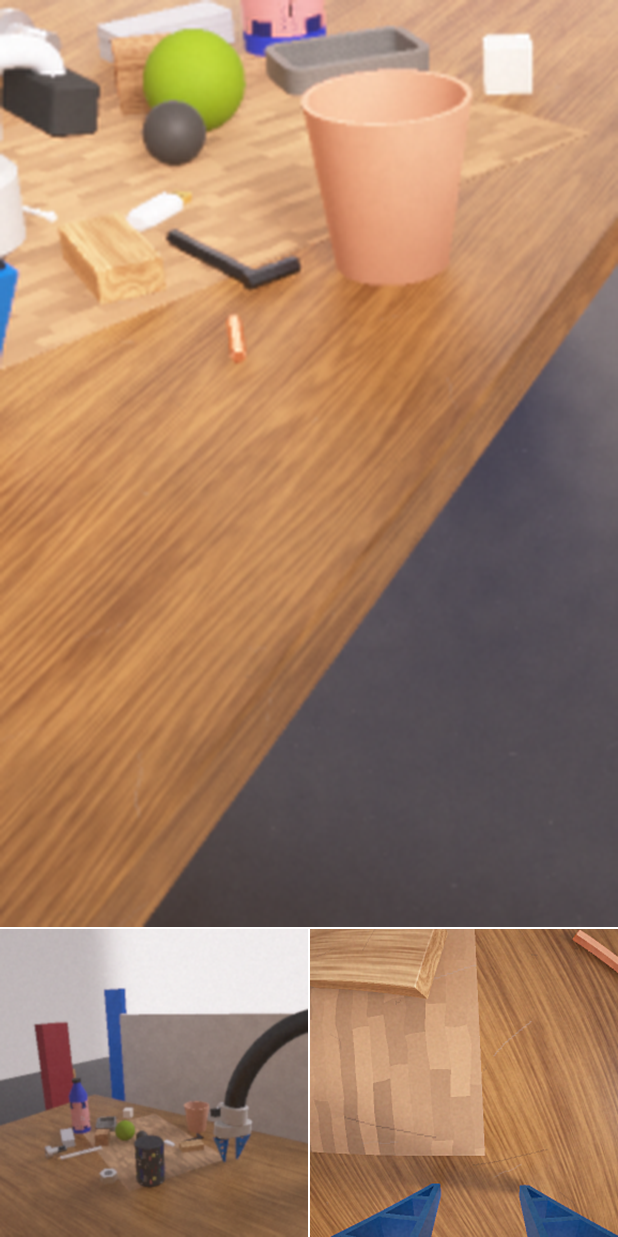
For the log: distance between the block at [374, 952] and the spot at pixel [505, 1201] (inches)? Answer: 5.3 inches
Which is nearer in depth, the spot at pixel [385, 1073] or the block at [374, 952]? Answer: The block at [374, 952]
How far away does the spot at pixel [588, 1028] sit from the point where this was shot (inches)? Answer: 4.1 inches
